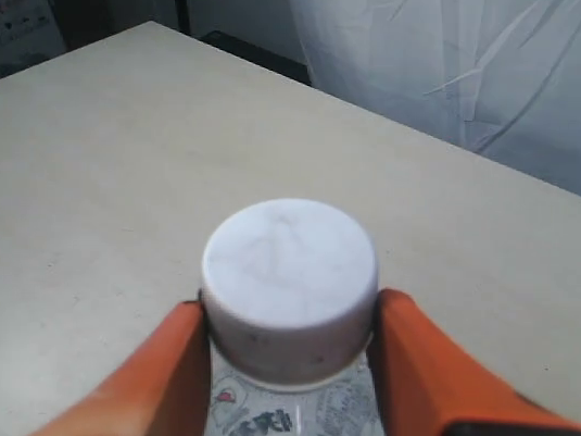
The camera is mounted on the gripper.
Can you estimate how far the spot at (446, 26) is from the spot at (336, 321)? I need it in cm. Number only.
57

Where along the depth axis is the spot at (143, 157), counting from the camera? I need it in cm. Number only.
59

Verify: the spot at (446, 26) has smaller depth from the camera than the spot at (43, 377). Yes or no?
no

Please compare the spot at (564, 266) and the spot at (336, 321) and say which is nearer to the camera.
spot at (336, 321)

